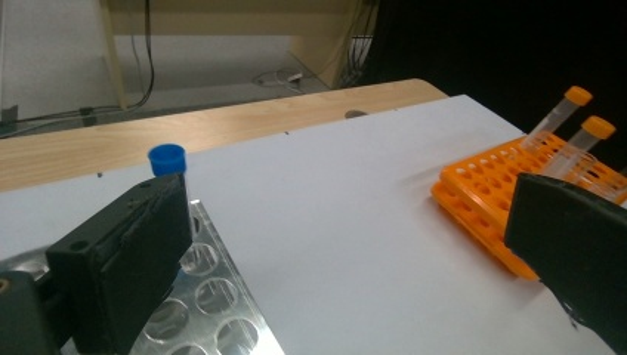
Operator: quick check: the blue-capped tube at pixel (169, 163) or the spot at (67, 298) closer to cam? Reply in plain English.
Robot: Of the spot at (67, 298) and the blue-capped tube at pixel (169, 163), the one nearer the lens is the spot at (67, 298).
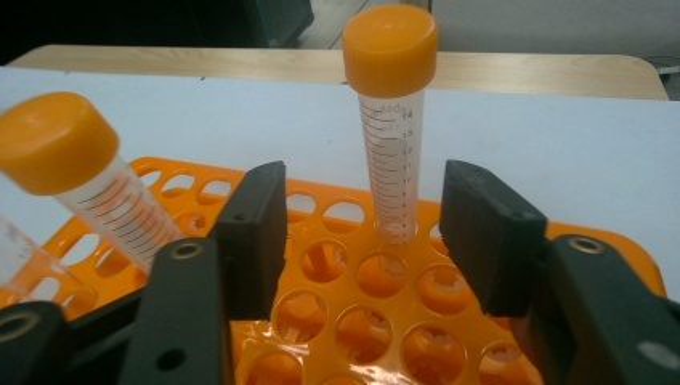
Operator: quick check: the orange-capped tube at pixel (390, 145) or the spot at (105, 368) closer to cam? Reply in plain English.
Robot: Of the spot at (105, 368) and the orange-capped tube at pixel (390, 145), the one nearer the lens is the spot at (105, 368).
